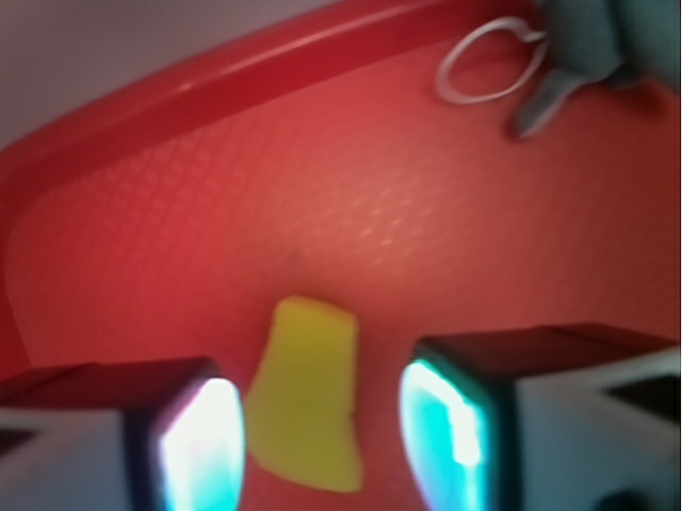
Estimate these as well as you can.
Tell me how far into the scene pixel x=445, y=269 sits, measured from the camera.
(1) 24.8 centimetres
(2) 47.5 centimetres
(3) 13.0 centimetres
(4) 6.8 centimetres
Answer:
3
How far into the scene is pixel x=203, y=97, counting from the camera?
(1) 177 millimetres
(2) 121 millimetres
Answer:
2
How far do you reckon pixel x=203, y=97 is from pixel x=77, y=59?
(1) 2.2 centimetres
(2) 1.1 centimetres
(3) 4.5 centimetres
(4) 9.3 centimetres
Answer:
3
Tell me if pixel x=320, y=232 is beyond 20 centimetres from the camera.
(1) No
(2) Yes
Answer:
1
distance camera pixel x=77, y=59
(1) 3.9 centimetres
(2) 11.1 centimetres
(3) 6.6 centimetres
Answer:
2
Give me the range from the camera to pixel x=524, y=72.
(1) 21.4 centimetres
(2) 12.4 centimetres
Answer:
2
